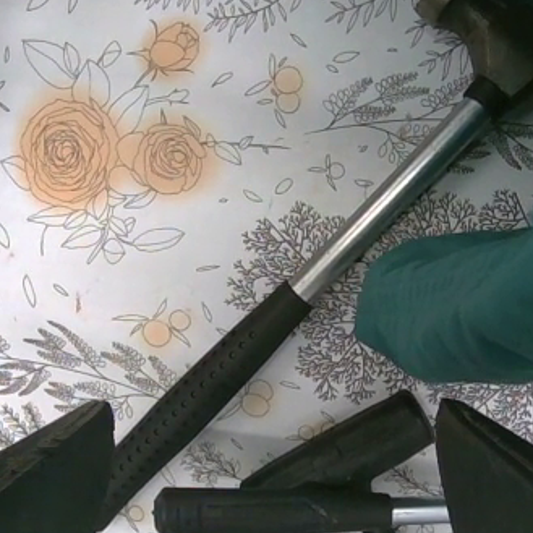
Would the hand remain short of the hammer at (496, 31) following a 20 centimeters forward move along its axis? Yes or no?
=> no
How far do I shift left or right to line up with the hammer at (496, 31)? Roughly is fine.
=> right: 7 centimeters
